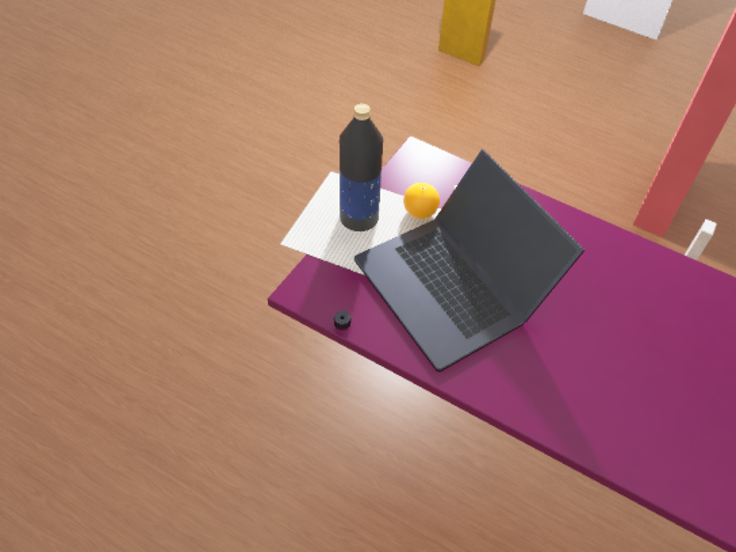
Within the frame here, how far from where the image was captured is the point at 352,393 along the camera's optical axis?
229.6 cm

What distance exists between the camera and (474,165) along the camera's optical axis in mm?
1449

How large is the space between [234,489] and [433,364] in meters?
1.049

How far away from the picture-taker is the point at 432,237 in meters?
1.499

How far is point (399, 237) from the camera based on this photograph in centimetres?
149.8

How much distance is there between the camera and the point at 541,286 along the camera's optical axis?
1.339 m

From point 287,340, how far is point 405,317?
110.4 cm

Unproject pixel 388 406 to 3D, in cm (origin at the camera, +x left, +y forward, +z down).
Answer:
(-7.2, 226.9, 42.5)

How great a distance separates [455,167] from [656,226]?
1.433 meters

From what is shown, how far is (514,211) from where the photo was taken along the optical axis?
137.8 cm

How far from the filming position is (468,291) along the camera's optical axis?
4.637 ft

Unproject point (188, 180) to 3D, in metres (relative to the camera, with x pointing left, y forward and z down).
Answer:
(0.730, 2.857, -0.393)

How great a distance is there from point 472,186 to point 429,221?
143mm

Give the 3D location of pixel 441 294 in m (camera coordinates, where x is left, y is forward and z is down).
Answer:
(-0.153, 1.409, 0.037)

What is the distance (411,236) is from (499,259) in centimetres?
20.7

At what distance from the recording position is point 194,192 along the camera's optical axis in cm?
281.7

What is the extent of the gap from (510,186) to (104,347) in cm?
159.2

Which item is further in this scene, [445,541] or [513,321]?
[445,541]

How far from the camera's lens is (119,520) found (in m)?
2.049
